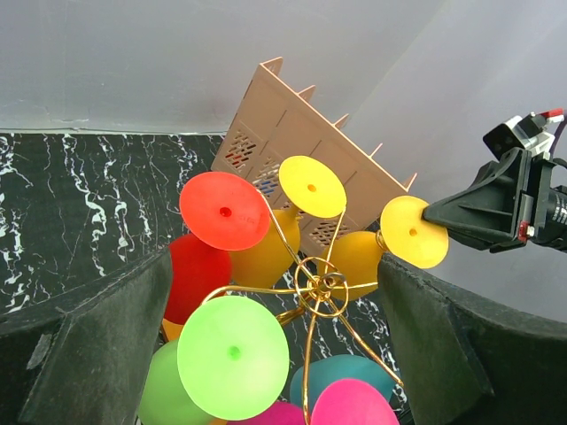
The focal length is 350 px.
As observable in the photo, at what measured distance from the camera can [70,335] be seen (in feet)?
0.251

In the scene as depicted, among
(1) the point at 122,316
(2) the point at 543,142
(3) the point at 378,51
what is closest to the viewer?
(1) the point at 122,316

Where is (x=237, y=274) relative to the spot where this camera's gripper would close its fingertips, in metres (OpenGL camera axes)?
(-0.045, -0.054, -0.271)

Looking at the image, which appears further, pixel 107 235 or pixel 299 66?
pixel 299 66

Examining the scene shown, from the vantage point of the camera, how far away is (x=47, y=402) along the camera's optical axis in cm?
7.0

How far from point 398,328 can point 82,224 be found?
578 millimetres

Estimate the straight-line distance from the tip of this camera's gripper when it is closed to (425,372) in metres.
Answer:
0.072

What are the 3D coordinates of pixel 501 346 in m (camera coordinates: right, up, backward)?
(0.043, -0.025, -0.065)

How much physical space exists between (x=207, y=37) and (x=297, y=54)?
0.223 m

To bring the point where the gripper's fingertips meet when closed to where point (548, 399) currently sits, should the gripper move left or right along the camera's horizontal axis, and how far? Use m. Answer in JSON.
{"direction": "right", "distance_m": 0.047}

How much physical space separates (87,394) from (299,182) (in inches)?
10.70

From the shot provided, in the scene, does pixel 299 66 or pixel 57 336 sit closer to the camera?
pixel 57 336

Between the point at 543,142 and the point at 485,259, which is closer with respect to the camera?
the point at 543,142

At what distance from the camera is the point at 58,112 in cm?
64.7

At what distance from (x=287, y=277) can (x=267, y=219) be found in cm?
42.4

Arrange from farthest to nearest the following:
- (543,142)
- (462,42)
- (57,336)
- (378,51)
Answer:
(378,51) → (462,42) → (543,142) → (57,336)

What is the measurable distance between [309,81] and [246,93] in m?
0.316

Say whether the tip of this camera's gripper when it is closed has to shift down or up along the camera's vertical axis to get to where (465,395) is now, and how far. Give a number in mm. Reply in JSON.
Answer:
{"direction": "down", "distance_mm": 22}

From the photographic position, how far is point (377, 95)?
100.4 cm

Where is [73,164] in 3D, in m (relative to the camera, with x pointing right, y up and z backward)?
(-0.369, 0.092, -0.625)

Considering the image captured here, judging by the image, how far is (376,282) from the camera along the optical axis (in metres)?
0.335

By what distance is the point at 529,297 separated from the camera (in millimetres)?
734

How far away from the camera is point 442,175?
0.866 m

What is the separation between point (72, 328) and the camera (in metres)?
0.077

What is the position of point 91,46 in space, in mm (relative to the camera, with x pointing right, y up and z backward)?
(-313, 284, -579)

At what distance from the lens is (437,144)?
2.851 ft

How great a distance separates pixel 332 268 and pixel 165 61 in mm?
548
